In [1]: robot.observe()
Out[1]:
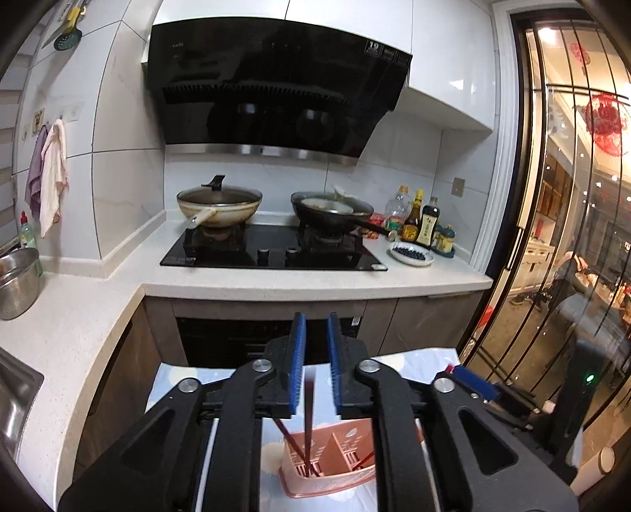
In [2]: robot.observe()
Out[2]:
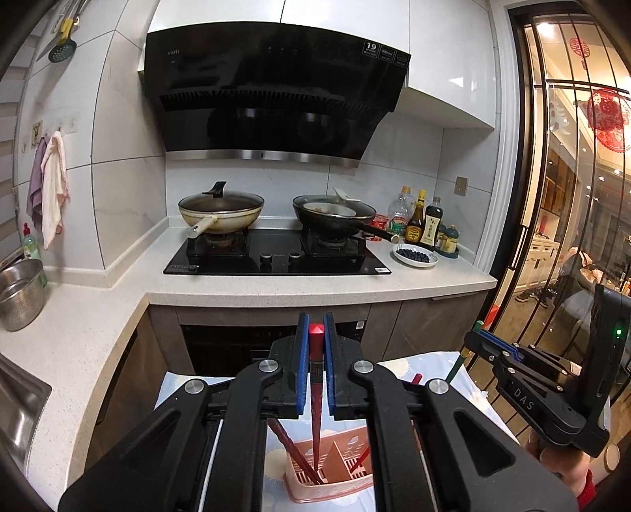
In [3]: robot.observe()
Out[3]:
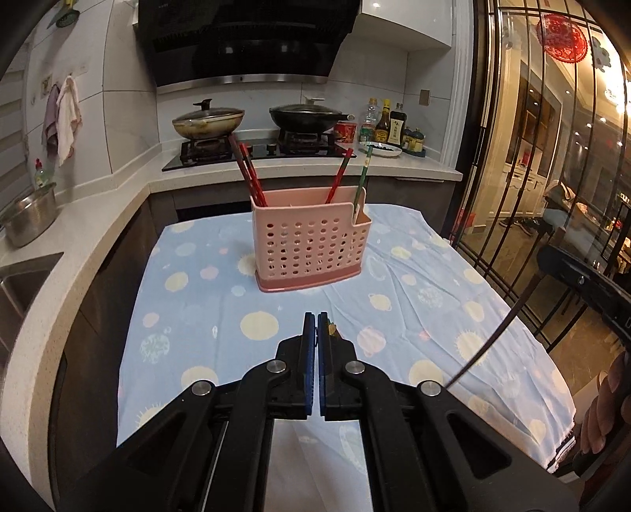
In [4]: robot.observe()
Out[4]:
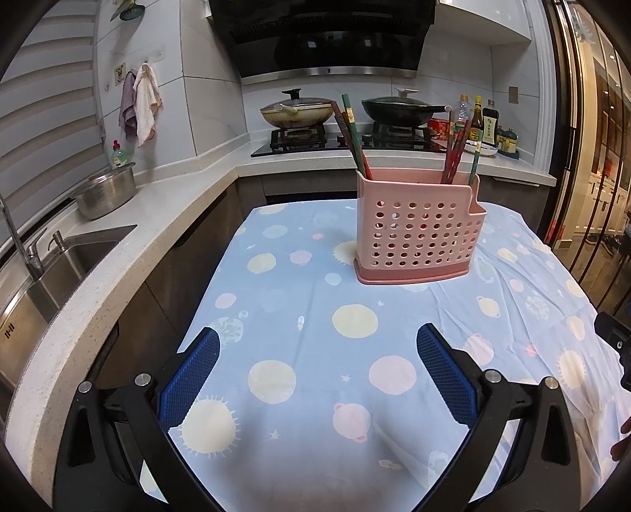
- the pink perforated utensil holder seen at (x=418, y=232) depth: 0.283 m.
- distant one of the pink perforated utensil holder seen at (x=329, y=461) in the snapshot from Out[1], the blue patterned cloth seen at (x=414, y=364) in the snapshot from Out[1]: The blue patterned cloth.
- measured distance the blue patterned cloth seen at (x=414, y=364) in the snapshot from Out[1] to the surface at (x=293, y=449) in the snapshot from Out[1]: 0.398 m.
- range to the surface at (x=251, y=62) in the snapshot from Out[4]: 0.870 m.
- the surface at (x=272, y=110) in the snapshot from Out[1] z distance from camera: 0.827 m.
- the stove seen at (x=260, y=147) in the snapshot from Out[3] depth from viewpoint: 0.947 m.
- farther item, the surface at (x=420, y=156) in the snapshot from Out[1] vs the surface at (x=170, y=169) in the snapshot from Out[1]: The surface at (x=420, y=156) in the snapshot from Out[1].
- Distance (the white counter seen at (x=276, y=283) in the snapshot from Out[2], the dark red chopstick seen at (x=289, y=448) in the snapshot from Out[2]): 0.525 m.
